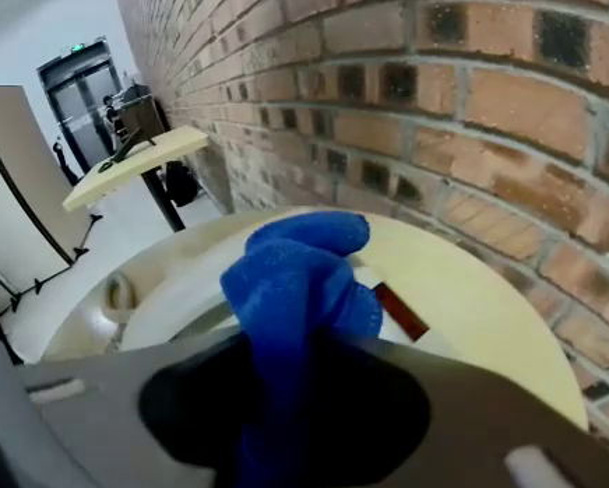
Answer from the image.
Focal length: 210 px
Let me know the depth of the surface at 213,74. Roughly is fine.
About 48 centimeters.
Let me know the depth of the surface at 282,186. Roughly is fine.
About 53 centimeters.
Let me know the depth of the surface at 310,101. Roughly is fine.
About 29 centimeters.
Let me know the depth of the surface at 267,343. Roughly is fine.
About 9 centimeters.
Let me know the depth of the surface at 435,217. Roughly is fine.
About 24 centimeters.
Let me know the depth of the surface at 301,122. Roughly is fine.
About 34 centimeters.
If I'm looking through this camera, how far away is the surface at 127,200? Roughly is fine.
I'd estimate 212 centimeters.
